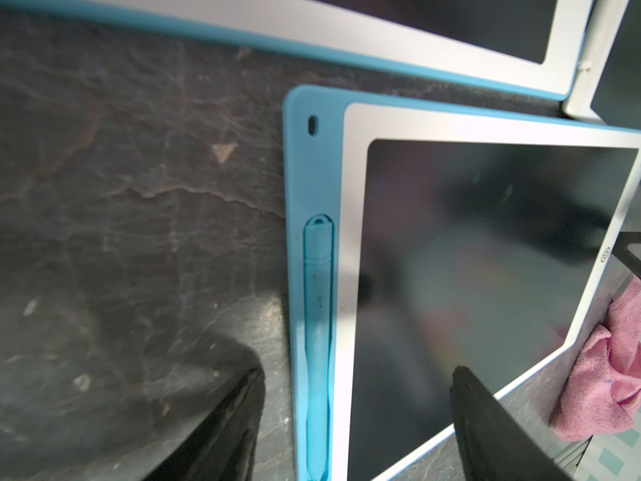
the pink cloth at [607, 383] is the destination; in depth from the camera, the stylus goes farther
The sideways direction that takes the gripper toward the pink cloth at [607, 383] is right.
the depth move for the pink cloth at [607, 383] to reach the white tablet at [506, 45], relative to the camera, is closer
